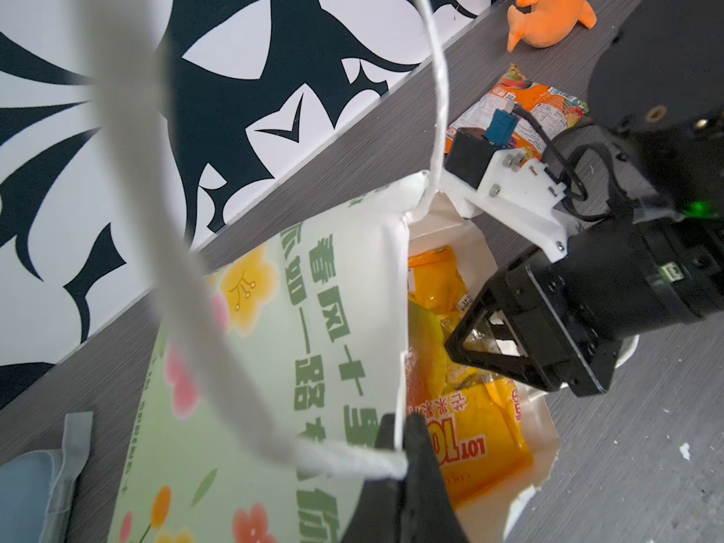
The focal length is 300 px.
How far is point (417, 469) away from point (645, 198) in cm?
14.7

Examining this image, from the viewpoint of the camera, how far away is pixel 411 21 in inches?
18.27

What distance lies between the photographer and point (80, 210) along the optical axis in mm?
386

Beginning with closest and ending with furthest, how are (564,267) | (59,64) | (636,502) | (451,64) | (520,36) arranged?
1. (564,267)
2. (636,502)
3. (59,64)
4. (520,36)
5. (451,64)

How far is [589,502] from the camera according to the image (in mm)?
224

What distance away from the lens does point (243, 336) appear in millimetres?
174

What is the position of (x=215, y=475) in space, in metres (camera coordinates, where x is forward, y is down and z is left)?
(0.153, 0.088, 0.066)

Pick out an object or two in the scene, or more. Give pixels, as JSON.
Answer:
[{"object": "cord handle", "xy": [179, 299]}, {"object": "yellow packet", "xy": [485, 423]}, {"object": "paper bag", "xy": [256, 358]}]

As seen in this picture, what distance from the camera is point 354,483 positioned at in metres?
0.096

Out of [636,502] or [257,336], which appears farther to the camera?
[636,502]

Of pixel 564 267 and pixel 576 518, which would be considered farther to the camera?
pixel 576 518

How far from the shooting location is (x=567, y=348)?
134 mm

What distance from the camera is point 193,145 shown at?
1.341ft

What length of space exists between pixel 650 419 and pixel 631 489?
0.179 ft

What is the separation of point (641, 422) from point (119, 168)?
58.1 centimetres

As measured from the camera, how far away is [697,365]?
23.1cm

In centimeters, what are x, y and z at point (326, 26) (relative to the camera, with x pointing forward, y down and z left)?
(40.7, -30.8, 4.5)

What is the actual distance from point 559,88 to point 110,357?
68.2 centimetres
